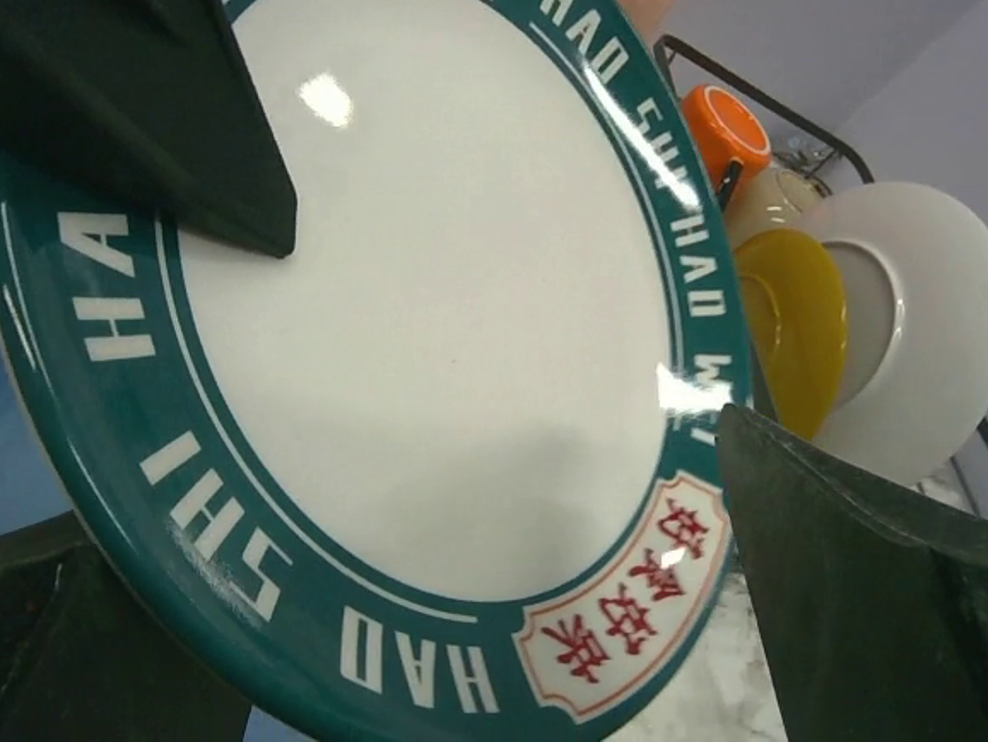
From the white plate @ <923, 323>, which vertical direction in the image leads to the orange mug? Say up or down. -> Up.
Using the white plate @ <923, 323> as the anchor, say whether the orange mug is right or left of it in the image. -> Left.
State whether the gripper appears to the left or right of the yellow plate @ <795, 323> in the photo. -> Left.
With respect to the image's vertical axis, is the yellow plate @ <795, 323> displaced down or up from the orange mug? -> Down.
